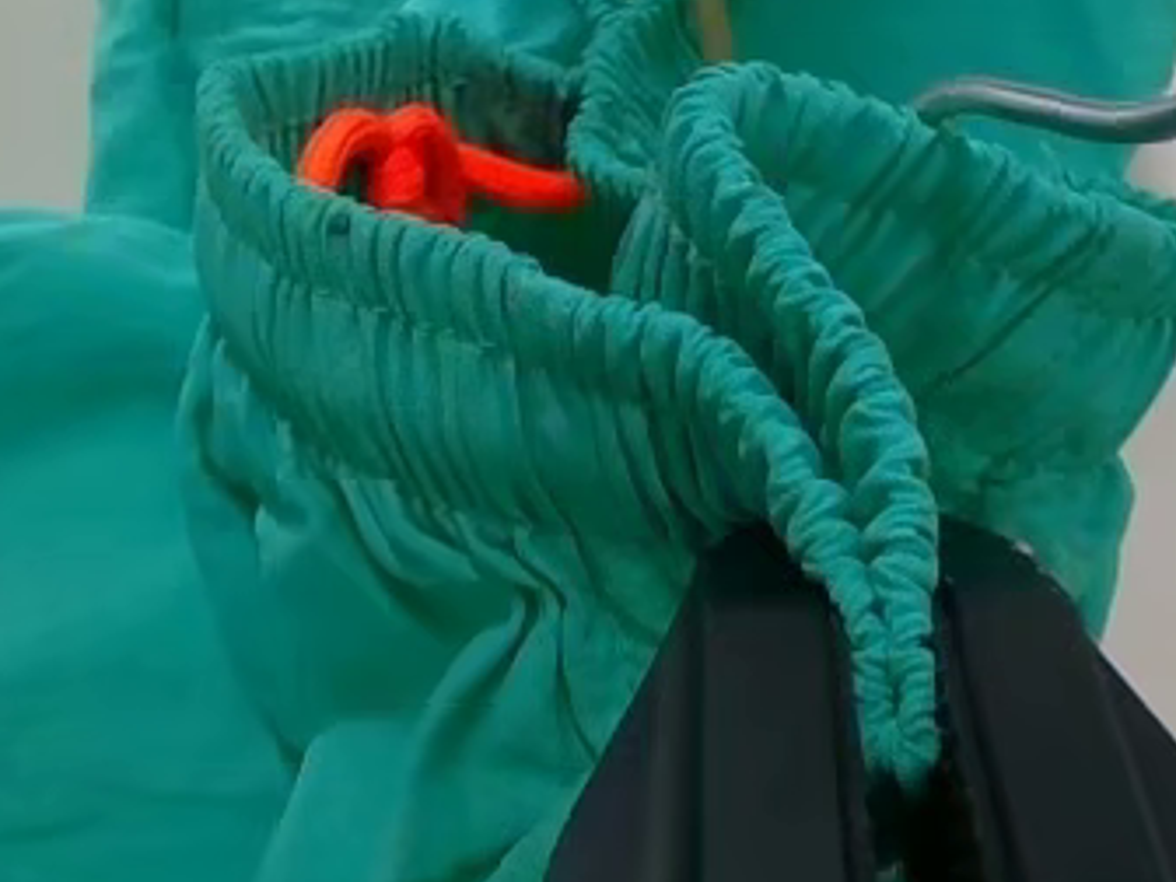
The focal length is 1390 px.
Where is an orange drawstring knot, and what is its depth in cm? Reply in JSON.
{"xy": [404, 155], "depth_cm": 13.5}
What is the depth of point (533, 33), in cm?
18.0
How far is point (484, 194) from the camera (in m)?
0.139
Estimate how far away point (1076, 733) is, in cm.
6.7
